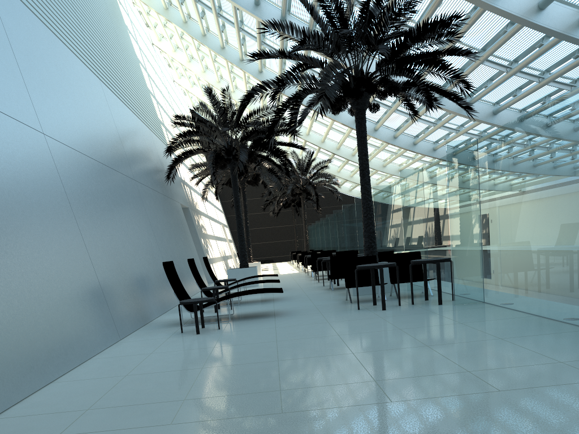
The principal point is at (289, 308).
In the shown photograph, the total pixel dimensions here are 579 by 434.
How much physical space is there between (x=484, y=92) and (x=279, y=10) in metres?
7.01

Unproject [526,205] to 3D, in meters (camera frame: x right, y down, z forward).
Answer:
(3.17, -1.37, 6.58)

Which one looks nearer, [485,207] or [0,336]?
[0,336]

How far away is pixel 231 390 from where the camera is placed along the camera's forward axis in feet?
14.3

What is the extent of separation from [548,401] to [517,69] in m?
12.7

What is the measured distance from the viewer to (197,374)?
505 cm

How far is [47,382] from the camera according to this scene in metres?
5.22

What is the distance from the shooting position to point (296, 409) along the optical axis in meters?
3.70

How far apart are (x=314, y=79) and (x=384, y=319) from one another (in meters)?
6.36

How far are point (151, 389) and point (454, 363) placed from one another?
2860mm

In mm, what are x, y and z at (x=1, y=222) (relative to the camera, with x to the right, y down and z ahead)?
(-3116, -934, 5332)

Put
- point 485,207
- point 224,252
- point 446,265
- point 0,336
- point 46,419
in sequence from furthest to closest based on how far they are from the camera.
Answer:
1. point 224,252
2. point 446,265
3. point 485,207
4. point 0,336
5. point 46,419

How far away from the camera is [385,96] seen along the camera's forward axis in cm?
1063

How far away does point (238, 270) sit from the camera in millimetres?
16473

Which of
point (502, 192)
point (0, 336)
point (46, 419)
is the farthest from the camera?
point (502, 192)

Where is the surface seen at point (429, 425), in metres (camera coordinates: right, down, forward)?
(0.89, 0.75, 3.15)

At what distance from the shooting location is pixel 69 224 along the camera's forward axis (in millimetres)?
7215

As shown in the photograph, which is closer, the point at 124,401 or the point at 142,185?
the point at 124,401

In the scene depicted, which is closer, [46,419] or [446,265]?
[46,419]

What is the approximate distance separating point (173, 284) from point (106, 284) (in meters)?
1.22

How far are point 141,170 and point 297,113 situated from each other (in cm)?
542

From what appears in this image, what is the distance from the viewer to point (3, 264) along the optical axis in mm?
5108

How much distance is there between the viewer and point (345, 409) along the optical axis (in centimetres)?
360
